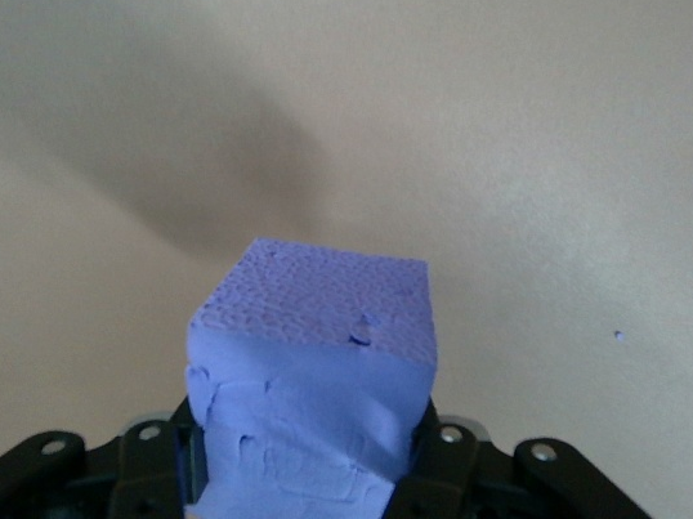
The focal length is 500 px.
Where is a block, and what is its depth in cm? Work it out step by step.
Position in the image: (311, 344)
Opposite edges: (187, 378), (433, 378)
Span in the image = 433 - 187 = 246 px
Actual span ≈ 5.9 cm
Depth = focal length × actual span / span in the image = 500 × 5.9 / 246 = 12.0 cm
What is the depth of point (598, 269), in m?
0.26
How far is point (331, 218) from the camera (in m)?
0.25
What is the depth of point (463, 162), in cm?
24.1
